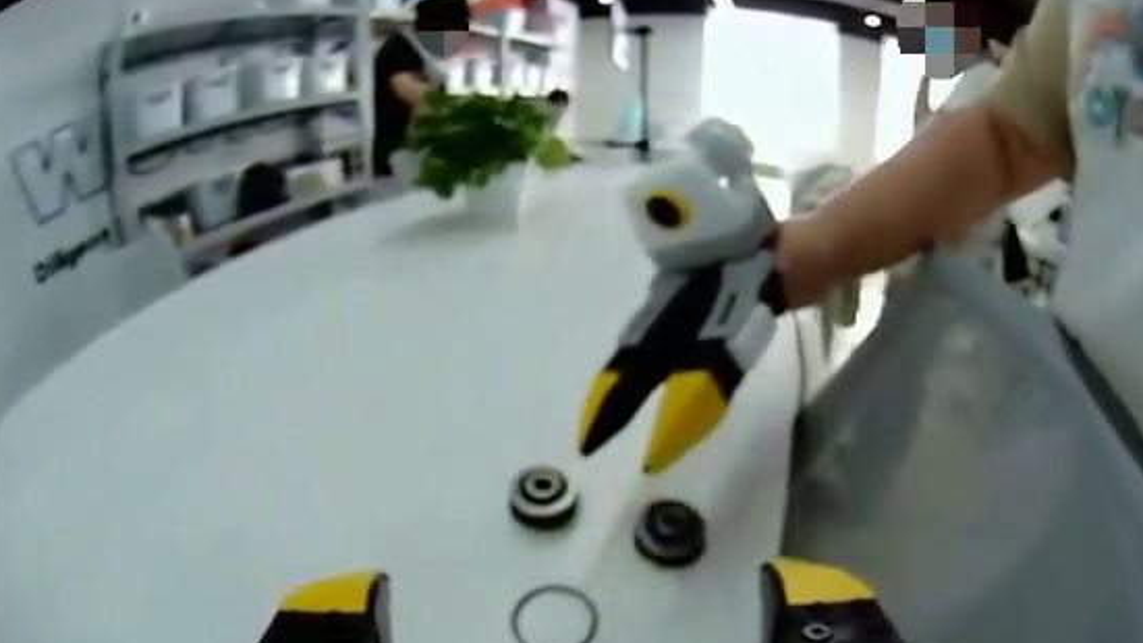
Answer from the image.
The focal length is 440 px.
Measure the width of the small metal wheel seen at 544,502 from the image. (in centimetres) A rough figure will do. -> 4 centimetres
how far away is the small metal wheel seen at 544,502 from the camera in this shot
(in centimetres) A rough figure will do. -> 25 centimetres
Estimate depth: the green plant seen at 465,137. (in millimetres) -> 745 millimetres
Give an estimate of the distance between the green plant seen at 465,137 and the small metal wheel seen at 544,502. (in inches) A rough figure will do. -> 29 inches
